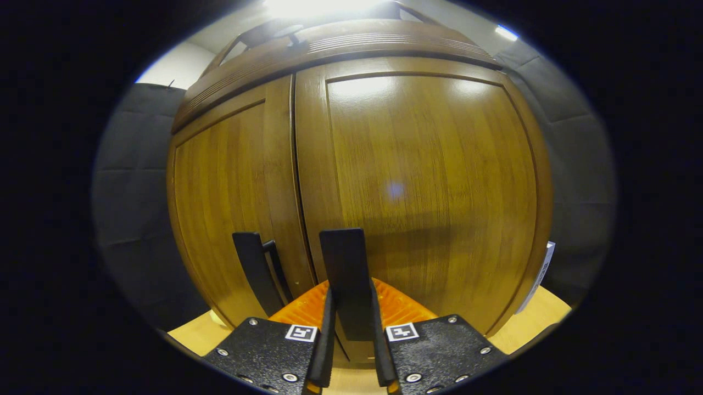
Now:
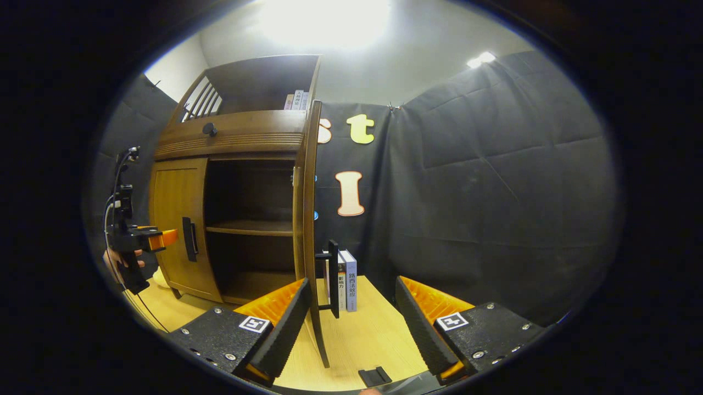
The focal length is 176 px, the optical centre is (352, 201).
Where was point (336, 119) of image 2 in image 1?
hidden
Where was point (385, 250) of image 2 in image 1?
hidden
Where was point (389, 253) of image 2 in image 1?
hidden
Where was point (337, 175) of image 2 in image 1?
hidden
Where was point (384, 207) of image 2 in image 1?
hidden
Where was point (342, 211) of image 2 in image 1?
hidden
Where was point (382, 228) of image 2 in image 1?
hidden
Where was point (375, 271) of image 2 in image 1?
hidden
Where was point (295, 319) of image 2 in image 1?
on the gripper
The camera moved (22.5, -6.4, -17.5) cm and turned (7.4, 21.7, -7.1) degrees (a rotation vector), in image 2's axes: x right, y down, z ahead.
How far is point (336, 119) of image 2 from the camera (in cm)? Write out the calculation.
Match in image 1: hidden, so can't triangulate
Depth by eye ≈ 123.3 cm
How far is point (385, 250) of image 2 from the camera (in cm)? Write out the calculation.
Match in image 1: hidden, so can't triangulate
Depth by eye ≈ 110.2 cm
